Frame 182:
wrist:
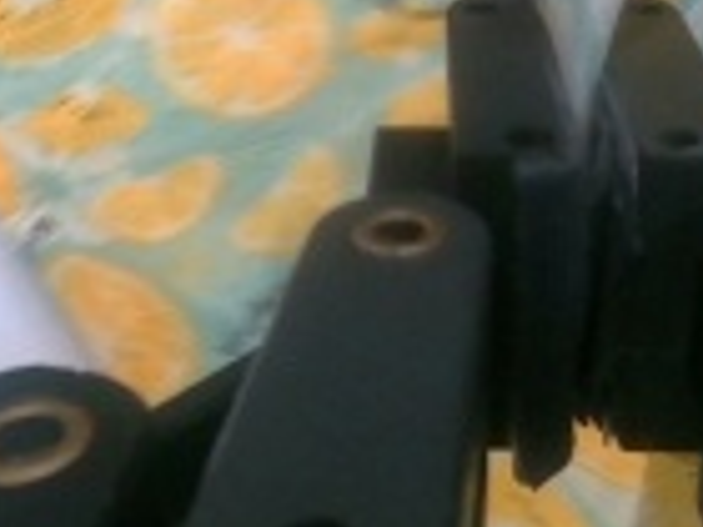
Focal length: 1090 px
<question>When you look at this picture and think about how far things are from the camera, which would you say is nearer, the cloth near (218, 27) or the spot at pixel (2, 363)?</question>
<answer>the spot at pixel (2, 363)</answer>
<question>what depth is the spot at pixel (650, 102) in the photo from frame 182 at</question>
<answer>roughly 94 mm</answer>
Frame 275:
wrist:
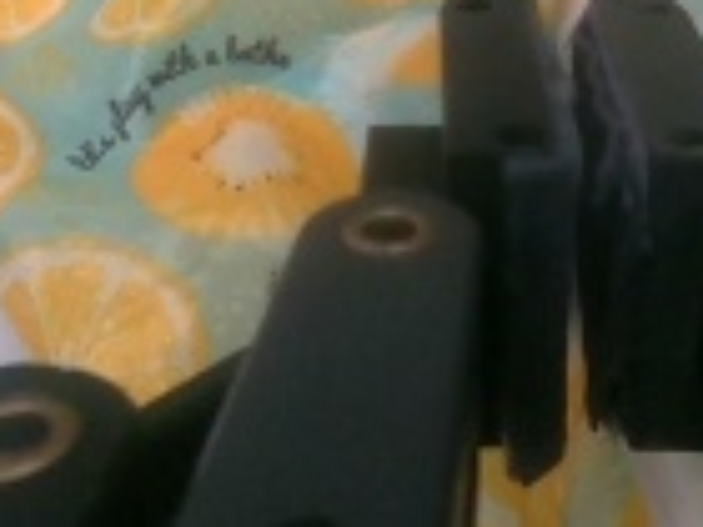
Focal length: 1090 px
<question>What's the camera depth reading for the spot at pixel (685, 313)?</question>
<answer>roughly 89 mm</answer>
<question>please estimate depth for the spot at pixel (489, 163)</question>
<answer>roughly 89 mm</answer>
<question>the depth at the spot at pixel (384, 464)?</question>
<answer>roughly 62 mm</answer>
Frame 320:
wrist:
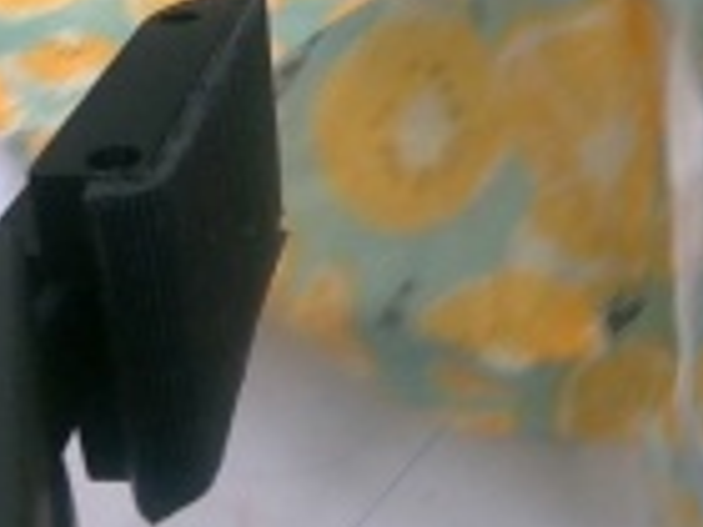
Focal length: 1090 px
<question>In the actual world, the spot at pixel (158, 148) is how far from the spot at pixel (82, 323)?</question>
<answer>roughly 14 mm</answer>
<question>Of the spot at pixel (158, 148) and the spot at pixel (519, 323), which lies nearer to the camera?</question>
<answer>the spot at pixel (158, 148)</answer>
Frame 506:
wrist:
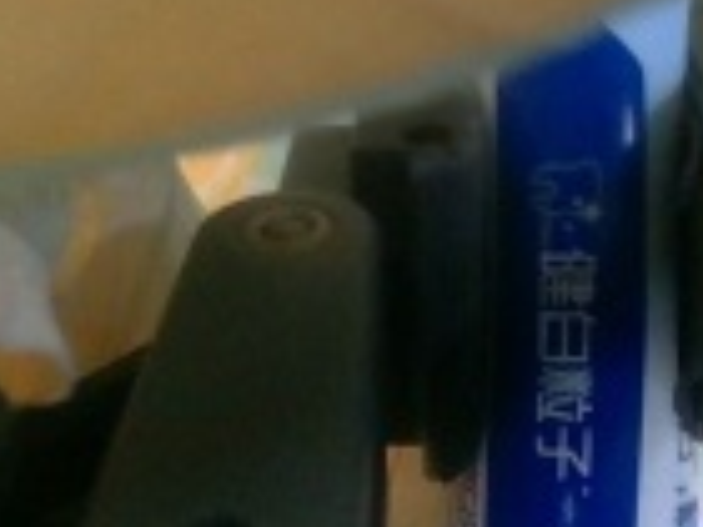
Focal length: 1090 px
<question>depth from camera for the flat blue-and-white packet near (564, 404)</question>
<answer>roughly 91 mm</answer>
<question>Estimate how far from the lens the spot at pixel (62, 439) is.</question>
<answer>roughly 72 mm</answer>
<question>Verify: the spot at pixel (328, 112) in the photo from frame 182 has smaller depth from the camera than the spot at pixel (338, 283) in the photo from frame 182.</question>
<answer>no</answer>
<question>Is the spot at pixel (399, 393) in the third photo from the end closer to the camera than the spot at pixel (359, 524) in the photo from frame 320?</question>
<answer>yes</answer>
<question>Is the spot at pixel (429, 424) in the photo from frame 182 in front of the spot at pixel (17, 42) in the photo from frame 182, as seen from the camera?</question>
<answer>yes</answer>
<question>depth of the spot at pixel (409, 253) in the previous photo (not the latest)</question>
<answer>roughly 253 mm</answer>
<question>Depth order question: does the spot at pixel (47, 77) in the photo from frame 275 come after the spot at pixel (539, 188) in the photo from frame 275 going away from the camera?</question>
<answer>yes</answer>
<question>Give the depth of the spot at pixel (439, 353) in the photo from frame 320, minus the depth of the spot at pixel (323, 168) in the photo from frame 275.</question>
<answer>64 mm</answer>
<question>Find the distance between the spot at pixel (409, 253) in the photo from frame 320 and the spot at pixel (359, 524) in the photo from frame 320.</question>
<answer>roughly 67 mm</answer>
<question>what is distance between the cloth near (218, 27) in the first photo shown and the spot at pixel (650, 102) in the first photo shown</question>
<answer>roughly 233 mm</answer>
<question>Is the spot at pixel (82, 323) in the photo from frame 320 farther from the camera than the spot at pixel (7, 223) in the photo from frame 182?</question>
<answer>no</answer>
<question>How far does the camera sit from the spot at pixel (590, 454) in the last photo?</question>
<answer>roughly 92 mm</answer>
